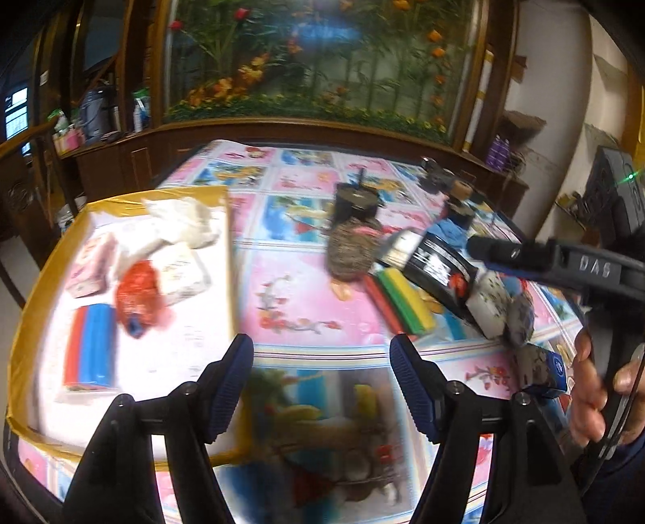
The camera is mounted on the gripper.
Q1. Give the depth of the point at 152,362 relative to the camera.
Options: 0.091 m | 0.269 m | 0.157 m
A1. 0.157 m

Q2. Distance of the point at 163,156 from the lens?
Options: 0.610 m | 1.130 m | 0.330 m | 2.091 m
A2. 1.130 m

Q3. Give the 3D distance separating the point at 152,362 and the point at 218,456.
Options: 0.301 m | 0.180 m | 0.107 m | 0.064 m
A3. 0.107 m

